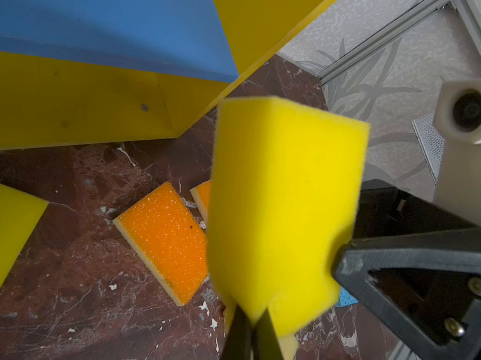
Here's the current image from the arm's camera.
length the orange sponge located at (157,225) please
11 cm.

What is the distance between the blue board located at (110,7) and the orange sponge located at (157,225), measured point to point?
19 cm.

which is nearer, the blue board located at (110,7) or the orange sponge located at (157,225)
The blue board.

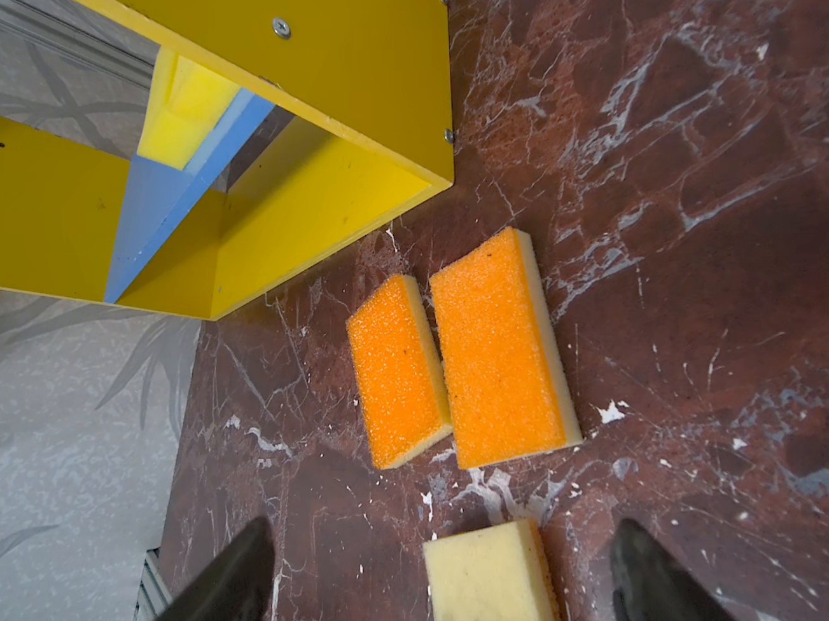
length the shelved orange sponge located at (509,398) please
11 cm.

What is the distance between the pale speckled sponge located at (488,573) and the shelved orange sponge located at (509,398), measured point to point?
8 cm.

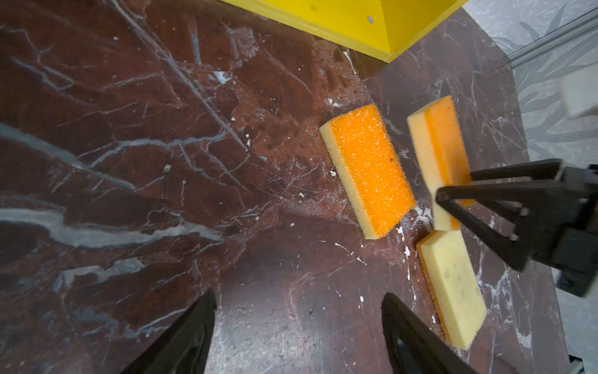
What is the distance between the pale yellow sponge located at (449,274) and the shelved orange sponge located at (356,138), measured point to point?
18 cm.

